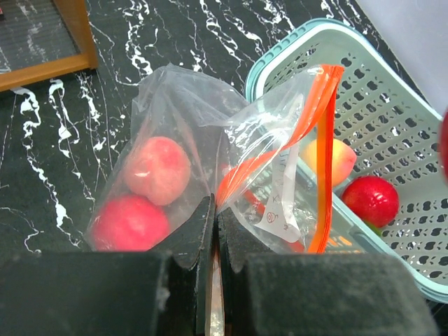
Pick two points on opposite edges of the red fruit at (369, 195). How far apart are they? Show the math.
Real size ~ 7.0 cm
Edges: (353, 181), (394, 217)
Apparent size = sqrt((394 - 353)**2 + (217 - 181)**2) = 55 px
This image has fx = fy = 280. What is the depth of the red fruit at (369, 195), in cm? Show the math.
Depth = focal length * real size / apparent size = 280 * 7.0 / 55 = 35.6 cm
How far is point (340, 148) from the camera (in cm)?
37.2
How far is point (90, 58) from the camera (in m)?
0.376
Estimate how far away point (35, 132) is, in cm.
35.6
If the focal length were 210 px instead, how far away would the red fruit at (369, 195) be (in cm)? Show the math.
Depth = focal length * real size / apparent size = 210 * 7.0 / 55 = 26.7 cm
